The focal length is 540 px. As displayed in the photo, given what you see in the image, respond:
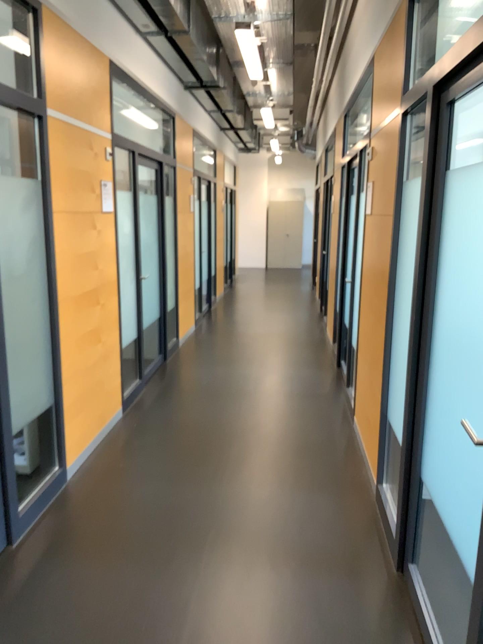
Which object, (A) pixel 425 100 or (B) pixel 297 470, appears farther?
(B) pixel 297 470

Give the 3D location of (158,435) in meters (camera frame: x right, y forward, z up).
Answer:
(-0.58, 3.84, -0.86)

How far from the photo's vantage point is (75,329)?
3314 mm

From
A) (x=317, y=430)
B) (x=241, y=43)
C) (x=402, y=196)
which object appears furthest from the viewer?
(x=241, y=43)

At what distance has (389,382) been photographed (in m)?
2.77

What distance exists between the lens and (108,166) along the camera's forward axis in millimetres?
3686

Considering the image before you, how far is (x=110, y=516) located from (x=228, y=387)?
84.9 inches

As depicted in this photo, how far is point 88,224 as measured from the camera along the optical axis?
344cm

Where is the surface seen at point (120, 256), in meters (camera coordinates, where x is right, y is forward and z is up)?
(-0.96, 4.32, 0.47)

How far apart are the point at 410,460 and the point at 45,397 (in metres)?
1.88

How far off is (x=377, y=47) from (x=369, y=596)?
3166mm

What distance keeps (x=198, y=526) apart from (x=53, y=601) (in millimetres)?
781

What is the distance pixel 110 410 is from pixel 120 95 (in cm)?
256

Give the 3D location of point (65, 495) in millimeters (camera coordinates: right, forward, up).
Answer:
(-991, 3057, -1022)

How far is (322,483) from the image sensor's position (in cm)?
319

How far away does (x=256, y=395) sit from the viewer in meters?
4.70

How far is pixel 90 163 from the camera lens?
3436 mm

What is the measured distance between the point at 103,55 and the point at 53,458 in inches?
103

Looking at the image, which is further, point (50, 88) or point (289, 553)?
point (50, 88)

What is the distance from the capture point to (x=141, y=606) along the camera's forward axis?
2189 mm

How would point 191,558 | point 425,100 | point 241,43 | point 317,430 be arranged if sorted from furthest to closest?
point 241,43
point 317,430
point 191,558
point 425,100

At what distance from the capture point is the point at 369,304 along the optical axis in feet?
11.8

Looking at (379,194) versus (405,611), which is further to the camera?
(379,194)
